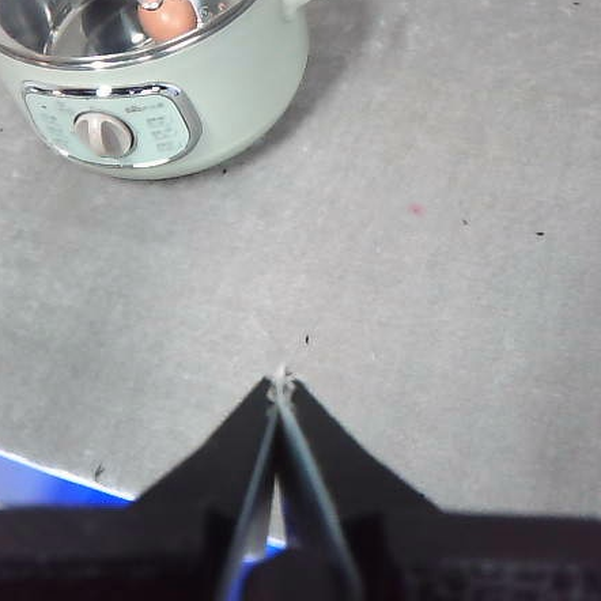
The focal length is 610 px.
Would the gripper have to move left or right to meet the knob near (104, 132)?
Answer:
Pretty sure it's left.
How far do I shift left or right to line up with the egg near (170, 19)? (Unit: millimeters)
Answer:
From here, 90 millimeters left.
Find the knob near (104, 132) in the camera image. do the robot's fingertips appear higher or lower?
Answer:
In the camera image, the robot's fingertips appear lower than the knob near (104, 132).
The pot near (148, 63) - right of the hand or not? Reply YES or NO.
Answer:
NO.
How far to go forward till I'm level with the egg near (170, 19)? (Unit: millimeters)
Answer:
419 millimeters forward.
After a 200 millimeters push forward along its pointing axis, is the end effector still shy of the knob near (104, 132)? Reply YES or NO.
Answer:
YES.
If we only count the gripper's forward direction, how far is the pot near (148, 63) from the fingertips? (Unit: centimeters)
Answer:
Estimated 29.4 centimeters.
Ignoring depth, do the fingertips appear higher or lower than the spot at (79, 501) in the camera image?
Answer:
The fingertips are higher in the camera image.
